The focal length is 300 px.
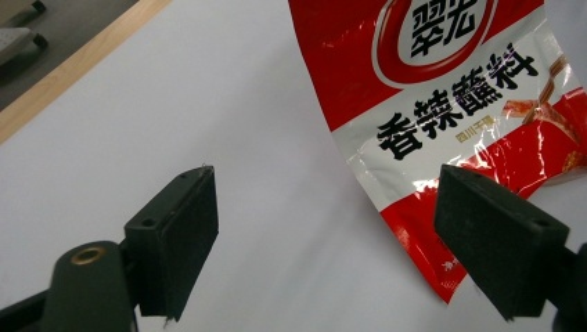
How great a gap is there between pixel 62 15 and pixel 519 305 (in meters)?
2.122

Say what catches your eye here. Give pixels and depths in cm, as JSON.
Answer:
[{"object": "packet", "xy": [449, 104], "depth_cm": 18.6}]

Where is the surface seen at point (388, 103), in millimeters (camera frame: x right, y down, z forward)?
(57, -37, 178)

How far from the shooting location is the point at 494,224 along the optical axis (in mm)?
73

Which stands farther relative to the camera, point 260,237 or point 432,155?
point 260,237

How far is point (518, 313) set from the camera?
0.069 meters

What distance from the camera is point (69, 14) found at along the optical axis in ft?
5.122

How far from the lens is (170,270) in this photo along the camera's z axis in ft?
0.225

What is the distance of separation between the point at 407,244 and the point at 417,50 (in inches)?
4.45

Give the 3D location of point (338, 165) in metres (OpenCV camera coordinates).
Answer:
(0.036, 0.000, 0.234)

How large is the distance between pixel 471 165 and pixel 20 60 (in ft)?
6.435

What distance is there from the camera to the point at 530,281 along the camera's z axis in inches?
2.59

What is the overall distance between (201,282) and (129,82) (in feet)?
0.772

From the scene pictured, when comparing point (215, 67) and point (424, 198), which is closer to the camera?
point (424, 198)

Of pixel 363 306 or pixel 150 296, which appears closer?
pixel 150 296

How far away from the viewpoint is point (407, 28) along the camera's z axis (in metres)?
0.156

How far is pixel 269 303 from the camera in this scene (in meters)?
0.195

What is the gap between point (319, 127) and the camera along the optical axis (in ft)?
0.834
